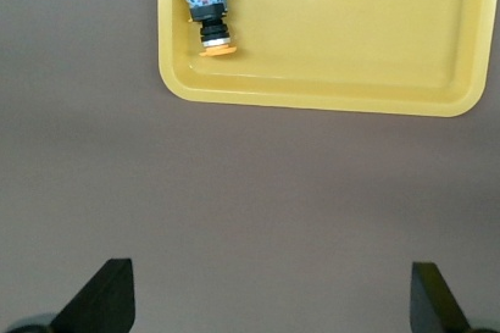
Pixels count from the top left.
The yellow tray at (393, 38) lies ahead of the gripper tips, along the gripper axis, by 13.7 in.
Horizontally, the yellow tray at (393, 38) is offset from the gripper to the right.
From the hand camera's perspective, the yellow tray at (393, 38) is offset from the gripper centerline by 3.4 in up.
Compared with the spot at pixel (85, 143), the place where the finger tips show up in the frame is lower.
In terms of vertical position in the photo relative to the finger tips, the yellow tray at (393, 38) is further up.
